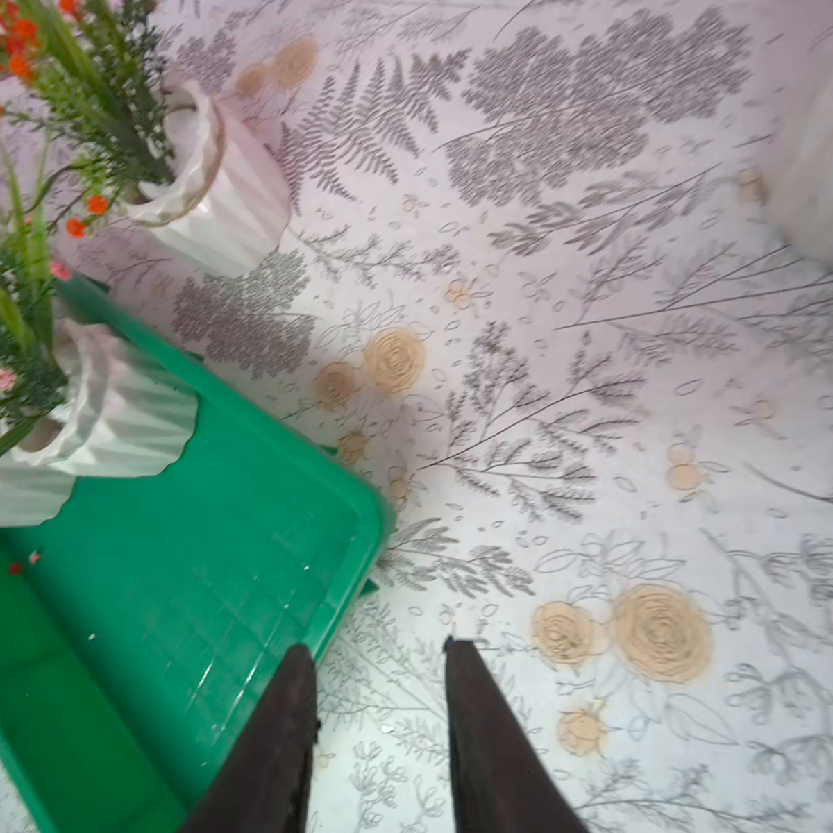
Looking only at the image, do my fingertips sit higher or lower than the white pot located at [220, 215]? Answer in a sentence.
The fingertips are lower in the image.

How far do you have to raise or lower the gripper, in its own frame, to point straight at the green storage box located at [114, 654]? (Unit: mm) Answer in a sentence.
The up/down move of the end effector in its own frame that lines it up with the green storage box located at [114, 654] is 204 mm down.

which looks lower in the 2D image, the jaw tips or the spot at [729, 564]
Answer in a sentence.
In the 2D image, the jaw tips appear lower than the spot at [729, 564].

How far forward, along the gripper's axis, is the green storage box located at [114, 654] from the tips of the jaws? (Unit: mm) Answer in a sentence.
Measured along the approach axis, the fingertips are short of the green storage box by 158 mm.

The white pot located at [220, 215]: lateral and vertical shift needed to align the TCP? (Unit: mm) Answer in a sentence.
Depth aside, aligning with the white pot located at [220, 215] needs a move of 98 mm to the left and 59 mm up.

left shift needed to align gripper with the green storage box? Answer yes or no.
Yes.

